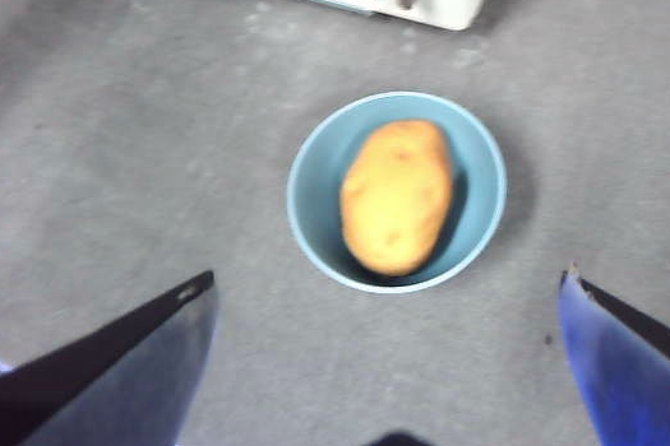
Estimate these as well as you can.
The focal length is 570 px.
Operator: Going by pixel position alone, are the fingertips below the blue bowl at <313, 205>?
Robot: Yes.
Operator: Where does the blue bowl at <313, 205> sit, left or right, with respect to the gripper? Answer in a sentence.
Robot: To bring the tool in line with the blue bowl at <313, 205>, nudge it left.
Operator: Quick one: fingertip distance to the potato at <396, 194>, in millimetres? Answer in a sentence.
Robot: Right now, the potato at <396, 194> is 184 millimetres from the gripper tips.
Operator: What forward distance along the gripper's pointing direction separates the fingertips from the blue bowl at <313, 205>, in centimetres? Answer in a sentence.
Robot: Along where the gripper points, the separation between its tips and the blue bowl at <313, 205> is 19.4 centimetres.
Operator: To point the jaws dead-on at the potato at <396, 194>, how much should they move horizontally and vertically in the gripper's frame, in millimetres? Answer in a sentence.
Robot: Aligning the claw with the potato at <396, 194> in the tool frame takes 4 millimetres right and 52 millimetres down.
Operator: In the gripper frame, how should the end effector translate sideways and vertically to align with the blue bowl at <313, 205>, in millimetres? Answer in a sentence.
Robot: In the gripper frame, pointing the fingers straight at the blue bowl at <313, 205> calls for a shift of 44 millimetres left and 67 millimetres down.
